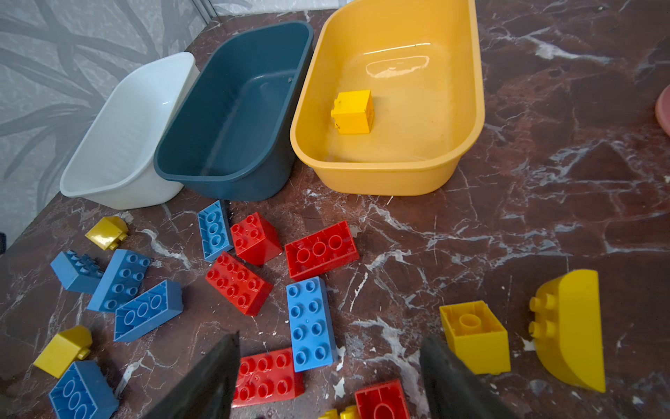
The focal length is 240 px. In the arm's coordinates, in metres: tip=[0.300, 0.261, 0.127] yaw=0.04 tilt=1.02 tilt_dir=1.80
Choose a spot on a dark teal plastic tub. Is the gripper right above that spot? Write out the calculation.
Dark teal plastic tub: at (224, 150)
Going straight down, the gripper lands at: (365, 350)
Error right in the picture ≈ -0.181 m
Error up in the picture ≈ 0.241 m
Picture right, in the arm's axes = (cos(yaw), sin(yaw)) = (cos(0.04), sin(0.04)) = (0.999, 0.040)
Picture up, in the arm's axes = (-sin(yaw), cos(yaw)) = (-0.040, 0.999)
Move = error right × picture right + error up × picture up = -0.181 × (0.999, 0.040) + 0.241 × (-0.040, 0.999) = (-0.190, 0.234) m
New position = tip + move = (0.300, 0.261) + (-0.190, 0.234) = (0.110, 0.495) m
Distance to move = √((-0.190)² + 0.234²) = 0.301 m
Lined up (within 0.02 m)? 0.301 ≥ 0.02, so no
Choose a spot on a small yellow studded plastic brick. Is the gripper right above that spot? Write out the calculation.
Small yellow studded plastic brick: at (352, 112)
Going straight down, the gripper lands at: (365, 350)
Error right in the picture ≈ 0.012 m (measured in the arm's xy plane; from this camera angle, the point appears left of the landing spot)
Error up in the picture ≈ 0.214 m
Picture right, in the arm's axes = (cos(yaw), sin(yaw)) = (cos(0.04), sin(0.04)) = (0.999, 0.040)
Picture up, in the arm's axes = (-sin(yaw), cos(yaw)) = (-0.040, 0.999)
Move = error right × picture right + error up × picture up = 0.012 × (0.999, 0.040) + 0.214 × (-0.040, 0.999) = (0.003, 0.214) m
New position = tip + move = (0.300, 0.261) + (0.003, 0.214) = (0.303, 0.475) m
Distance to move = √(0.003² + 0.214²) = 0.214 m
Lined up (within 0.02 m)? 0.214 ≥ 0.02, so no
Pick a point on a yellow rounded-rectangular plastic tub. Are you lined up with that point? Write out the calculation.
Yellow rounded-rectangular plastic tub: at (399, 48)
Going straight down, the gripper lands at: (365, 350)
Error right in the picture ≈ 0.081 m
Error up in the picture ≈ 0.339 m
Picture right, in the arm's axes = (cos(yaw), sin(yaw)) = (cos(0.04), sin(0.04)) = (0.999, 0.040)
Picture up, in the arm's axes = (-sin(yaw), cos(yaw)) = (-0.040, 0.999)
Move = error right × picture right + error up × picture up = 0.081 × (0.999, 0.040) + 0.339 × (-0.040, 0.999) = (0.067, 0.342) m
New position = tip + move = (0.300, 0.261) + (0.067, 0.342) = (0.367, 0.603) m
Distance to move = √(0.067² + 0.342²) = 0.349 m
Lined up (within 0.02 m)? 0.349 ≥ 0.02, so no
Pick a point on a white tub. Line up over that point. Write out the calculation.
White tub: at (110, 175)
Going straight down, the gripper lands at: (365, 350)
Error right in the picture ≈ -0.376 m
Error up in the picture ≈ 0.231 m
Picture right, in the arm's axes = (cos(yaw), sin(yaw)) = (cos(0.04), sin(0.04)) = (0.999, 0.040)
Picture up, in the arm's axes = (-sin(yaw), cos(yaw)) = (-0.040, 0.999)
Move = error right × picture right + error up × picture up = -0.376 × (0.999, 0.040) + 0.231 × (-0.040, 0.999) = (-0.385, 0.216) m
New position = tip + move = (0.300, 0.261) + (-0.385, 0.216) = (-0.085, 0.477) m
Distance to move = √((-0.385)² + 0.216²) = 0.441 m
Lined up before moving (within 0.02 m)? 0.441 ≥ 0.02, so no
